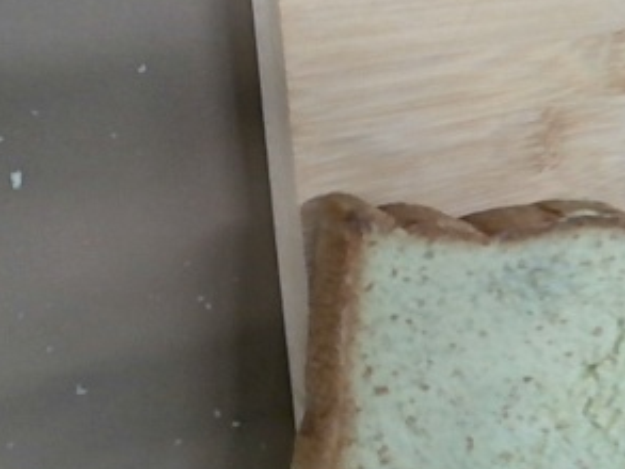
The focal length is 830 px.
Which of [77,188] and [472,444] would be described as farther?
[472,444]

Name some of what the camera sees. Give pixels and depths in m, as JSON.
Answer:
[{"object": "wooden cutting board", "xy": [591, 73], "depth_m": 0.237}]

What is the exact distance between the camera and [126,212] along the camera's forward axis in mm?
204

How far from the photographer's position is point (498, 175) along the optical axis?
0.764 ft

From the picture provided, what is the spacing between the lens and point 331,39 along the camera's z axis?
201 mm

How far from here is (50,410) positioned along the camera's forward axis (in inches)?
8.21

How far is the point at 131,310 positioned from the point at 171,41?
2.66 inches

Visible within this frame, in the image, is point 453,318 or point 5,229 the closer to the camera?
point 5,229

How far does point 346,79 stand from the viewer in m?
0.205

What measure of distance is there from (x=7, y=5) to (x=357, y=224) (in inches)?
3.61

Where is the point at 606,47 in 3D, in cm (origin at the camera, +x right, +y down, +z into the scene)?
(8.6, -5.4, 23.7)

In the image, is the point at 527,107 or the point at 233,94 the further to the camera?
the point at 527,107

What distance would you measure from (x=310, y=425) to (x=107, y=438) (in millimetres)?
53

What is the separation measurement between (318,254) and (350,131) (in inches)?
1.28

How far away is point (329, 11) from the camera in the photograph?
0.652 ft

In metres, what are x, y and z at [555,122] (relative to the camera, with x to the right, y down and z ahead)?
(0.071, -0.032, 0.236)

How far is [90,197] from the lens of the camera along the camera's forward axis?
199 millimetres

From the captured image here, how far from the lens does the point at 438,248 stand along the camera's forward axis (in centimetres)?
20.7
